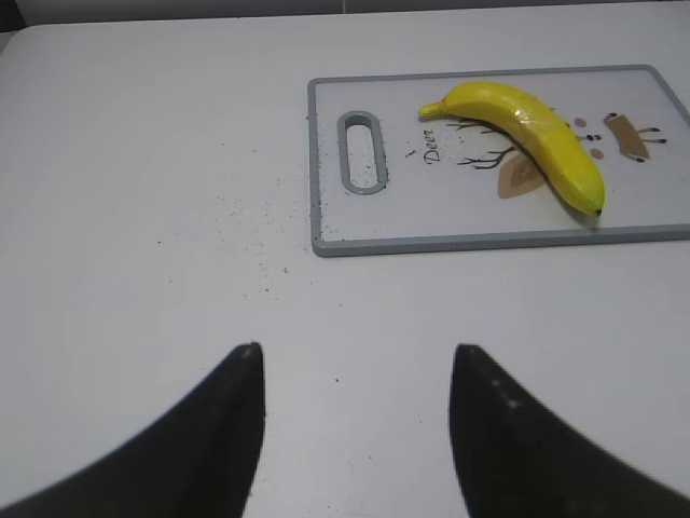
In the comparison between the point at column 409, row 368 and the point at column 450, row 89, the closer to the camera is the point at column 409, row 368.
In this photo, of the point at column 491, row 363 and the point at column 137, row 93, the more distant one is the point at column 137, row 93.
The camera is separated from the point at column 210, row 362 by 0.36 metres.
